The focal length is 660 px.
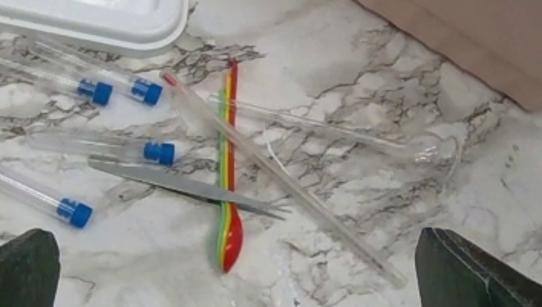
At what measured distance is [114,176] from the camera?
1.268ft

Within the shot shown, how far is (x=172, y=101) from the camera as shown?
0.419m

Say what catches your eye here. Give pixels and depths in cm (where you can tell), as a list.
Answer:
- long glass rod (291, 184)
- orange-red stick (231, 159): 41.4 cm

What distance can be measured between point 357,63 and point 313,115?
0.062m

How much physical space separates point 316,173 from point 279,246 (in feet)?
0.192

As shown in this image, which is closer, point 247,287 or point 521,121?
point 247,287

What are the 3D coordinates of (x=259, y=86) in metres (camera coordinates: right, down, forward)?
(-0.008, -0.045, 0.446)

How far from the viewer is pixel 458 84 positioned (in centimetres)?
51.1

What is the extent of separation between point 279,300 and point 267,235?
0.040 metres

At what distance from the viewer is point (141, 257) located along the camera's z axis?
37.3cm

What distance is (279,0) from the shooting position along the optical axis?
1.578 feet

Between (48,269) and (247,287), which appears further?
(247,287)

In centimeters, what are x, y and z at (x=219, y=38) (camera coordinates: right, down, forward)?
(-3.5, -7.8, 45.0)

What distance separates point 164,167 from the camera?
40.0 cm

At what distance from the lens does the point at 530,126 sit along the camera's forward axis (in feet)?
1.710

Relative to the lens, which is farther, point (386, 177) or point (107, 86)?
point (386, 177)

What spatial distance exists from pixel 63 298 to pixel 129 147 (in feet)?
0.317

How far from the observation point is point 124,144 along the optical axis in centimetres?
39.6
